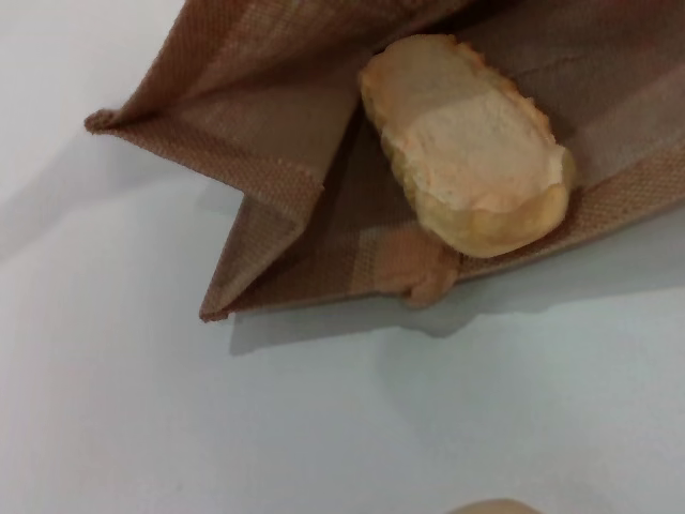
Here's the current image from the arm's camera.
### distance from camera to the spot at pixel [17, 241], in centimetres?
40.5 centimetres

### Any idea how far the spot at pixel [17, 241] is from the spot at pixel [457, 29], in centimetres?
29.1 centimetres

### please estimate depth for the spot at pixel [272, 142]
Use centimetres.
28.4 centimetres

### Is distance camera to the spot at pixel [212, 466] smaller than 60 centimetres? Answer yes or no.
yes

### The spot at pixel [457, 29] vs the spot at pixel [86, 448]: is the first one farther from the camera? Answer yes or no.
yes

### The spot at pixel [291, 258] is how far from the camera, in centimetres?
30.4 centimetres

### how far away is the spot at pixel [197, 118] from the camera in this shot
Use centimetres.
27.7 centimetres

